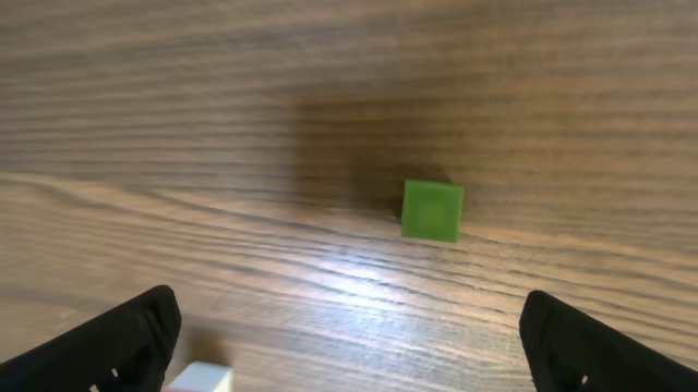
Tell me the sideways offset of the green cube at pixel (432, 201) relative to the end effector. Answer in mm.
37 mm right
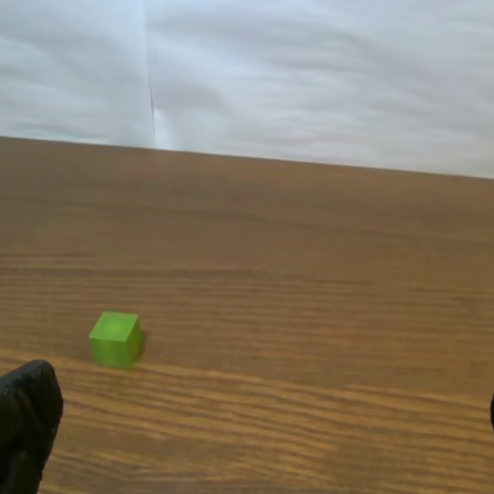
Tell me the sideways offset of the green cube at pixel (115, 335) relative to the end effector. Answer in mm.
113 mm left
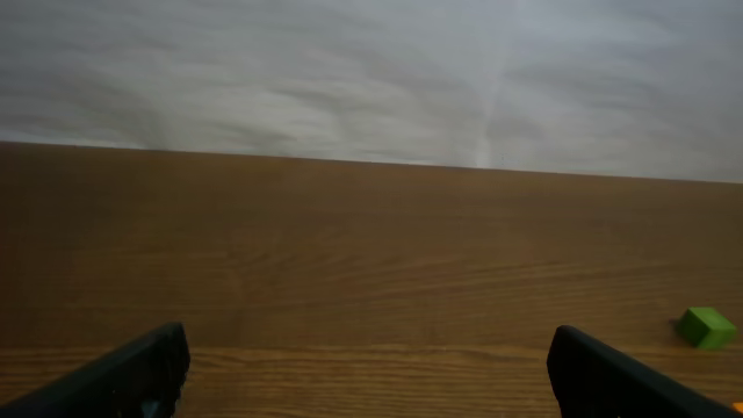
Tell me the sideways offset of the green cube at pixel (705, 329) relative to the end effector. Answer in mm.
294 mm right
